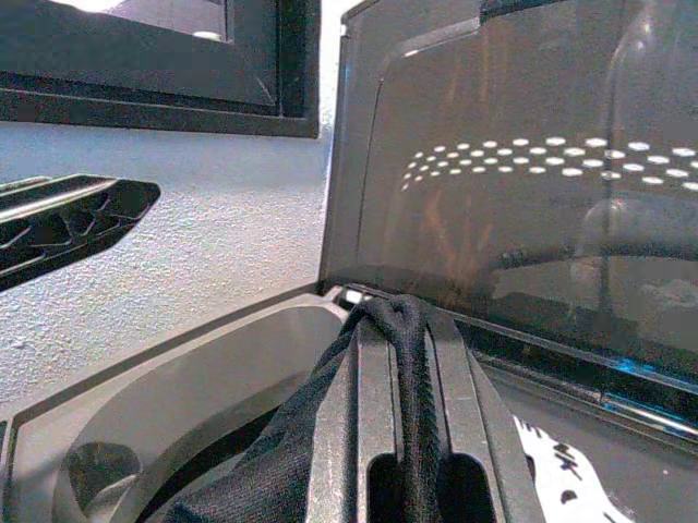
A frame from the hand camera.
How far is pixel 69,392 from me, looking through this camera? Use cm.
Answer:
27.1 cm.
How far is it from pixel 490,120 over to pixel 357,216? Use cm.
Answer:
14.1 cm.
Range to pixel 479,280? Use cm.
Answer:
34.1 cm.
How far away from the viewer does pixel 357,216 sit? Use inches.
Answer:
15.8 in.
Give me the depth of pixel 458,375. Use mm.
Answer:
80 mm.
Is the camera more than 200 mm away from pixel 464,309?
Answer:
Yes.
